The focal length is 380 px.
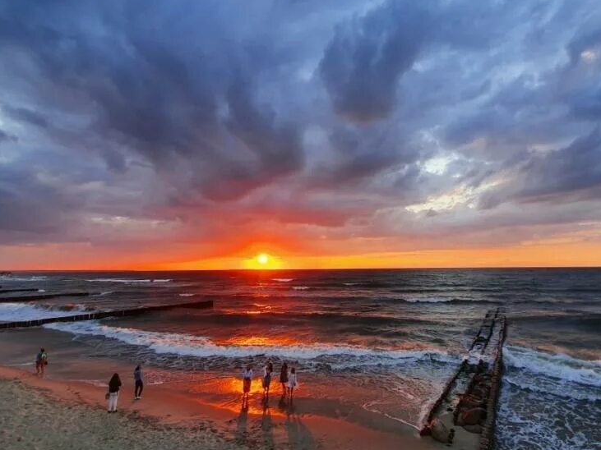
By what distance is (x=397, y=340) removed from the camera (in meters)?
30.4

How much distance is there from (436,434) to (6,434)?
13.9 metres

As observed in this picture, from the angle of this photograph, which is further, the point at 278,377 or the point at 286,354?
the point at 286,354

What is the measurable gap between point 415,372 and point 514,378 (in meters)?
5.32

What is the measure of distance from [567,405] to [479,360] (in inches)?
243

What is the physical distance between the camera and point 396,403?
16.4 metres

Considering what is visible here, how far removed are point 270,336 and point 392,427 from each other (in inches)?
833

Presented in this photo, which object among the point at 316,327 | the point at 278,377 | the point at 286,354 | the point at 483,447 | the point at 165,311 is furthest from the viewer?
the point at 165,311

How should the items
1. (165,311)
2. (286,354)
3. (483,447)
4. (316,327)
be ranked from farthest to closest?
(165,311)
(316,327)
(286,354)
(483,447)

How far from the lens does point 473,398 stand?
16.2 meters

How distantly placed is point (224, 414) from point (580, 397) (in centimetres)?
1645

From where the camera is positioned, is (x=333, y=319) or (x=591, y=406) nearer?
(x=591, y=406)

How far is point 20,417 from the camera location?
14.8 metres

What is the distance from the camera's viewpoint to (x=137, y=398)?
17435 mm

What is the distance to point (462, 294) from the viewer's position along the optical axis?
70953 mm

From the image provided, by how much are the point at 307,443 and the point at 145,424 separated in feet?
19.3

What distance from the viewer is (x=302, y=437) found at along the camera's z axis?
13.3 meters

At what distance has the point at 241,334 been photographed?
35411 millimetres

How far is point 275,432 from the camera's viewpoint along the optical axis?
1368cm

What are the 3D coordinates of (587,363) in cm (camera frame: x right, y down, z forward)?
(1787, 867, 2178)

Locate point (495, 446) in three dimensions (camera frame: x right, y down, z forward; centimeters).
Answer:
(681, 774, 1258)

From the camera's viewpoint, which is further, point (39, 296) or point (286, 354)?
point (39, 296)

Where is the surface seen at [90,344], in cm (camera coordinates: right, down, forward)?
(-1564, 911, 3104)
